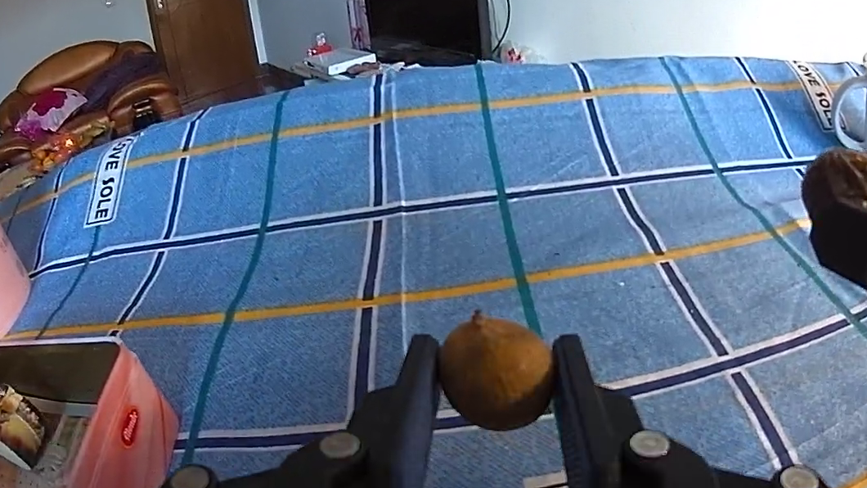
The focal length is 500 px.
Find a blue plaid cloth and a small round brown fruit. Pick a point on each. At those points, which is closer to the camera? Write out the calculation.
Blue plaid cloth: pixel (270, 264), depth ≈ 27.6 cm
Small round brown fruit: pixel (497, 371), depth ≈ 10.4 cm
Comparison: 10.4 < 27.6
Answer: small round brown fruit
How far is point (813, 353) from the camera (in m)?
0.19
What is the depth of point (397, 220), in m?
0.30
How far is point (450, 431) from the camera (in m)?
0.18
